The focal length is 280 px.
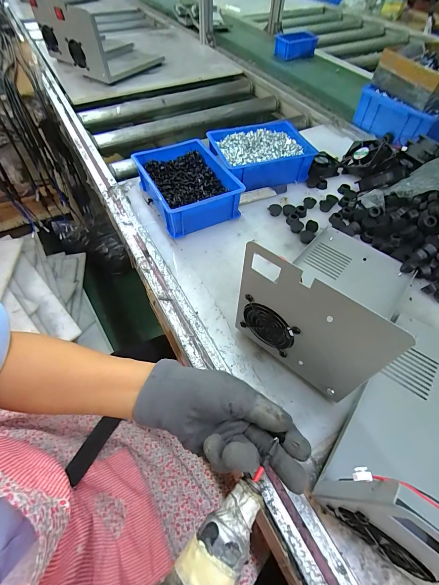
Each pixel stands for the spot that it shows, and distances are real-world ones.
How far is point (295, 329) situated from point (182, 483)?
0.27 metres

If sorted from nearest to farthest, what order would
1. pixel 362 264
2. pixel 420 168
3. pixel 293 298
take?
pixel 293 298 → pixel 362 264 → pixel 420 168

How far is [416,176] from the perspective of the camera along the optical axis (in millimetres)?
509

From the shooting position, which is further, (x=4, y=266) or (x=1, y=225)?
(x=1, y=225)

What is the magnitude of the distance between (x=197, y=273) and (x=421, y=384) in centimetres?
33.8

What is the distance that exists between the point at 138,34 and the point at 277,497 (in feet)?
5.53

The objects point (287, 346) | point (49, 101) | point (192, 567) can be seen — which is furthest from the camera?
point (49, 101)

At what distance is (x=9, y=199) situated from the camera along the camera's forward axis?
107.2cm

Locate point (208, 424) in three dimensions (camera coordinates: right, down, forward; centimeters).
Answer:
(-1.0, 12.0, 25.7)

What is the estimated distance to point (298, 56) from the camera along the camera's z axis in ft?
3.48

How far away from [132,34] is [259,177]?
1178mm

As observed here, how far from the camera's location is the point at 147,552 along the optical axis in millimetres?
317

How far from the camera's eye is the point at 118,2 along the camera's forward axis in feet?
5.21

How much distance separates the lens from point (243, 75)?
3.292 feet

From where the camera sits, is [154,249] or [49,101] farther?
[49,101]

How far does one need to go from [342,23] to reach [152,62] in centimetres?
124.8

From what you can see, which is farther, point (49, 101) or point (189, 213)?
point (49, 101)

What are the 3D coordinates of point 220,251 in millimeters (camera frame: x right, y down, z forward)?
(2, -71, 486)

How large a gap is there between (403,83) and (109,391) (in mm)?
863

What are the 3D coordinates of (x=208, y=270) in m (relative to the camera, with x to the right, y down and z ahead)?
(-0.018, -0.037, 0.465)

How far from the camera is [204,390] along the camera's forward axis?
252mm

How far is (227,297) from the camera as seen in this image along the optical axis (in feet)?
1.41

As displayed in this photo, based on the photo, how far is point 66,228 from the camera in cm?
123.0
